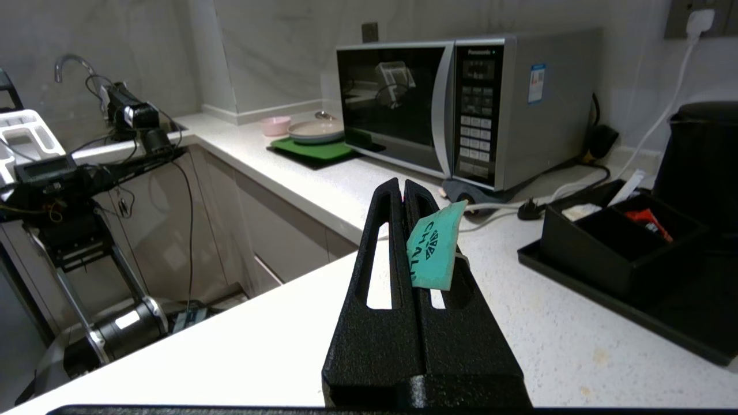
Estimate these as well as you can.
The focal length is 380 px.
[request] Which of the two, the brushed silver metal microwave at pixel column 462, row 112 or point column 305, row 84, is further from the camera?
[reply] Between the brushed silver metal microwave at pixel column 462, row 112 and point column 305, row 84, the object deeper in the scene is point column 305, row 84.
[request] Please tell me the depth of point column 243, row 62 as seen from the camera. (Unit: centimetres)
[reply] From where the picture was taken, point column 243, row 62 is about 144.4 cm away.
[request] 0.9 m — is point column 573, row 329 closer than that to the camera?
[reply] Yes.
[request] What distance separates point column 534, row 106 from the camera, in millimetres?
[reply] From the viewpoint of this photo, point column 534, row 106 is 672 mm away.
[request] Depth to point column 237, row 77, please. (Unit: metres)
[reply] Measured from the camera, point column 237, row 77 is 1.451 m away.
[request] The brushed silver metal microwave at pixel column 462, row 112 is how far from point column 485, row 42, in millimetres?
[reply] Taking depth into account, point column 485, row 42 and the brushed silver metal microwave at pixel column 462, row 112 are 121 mm apart.
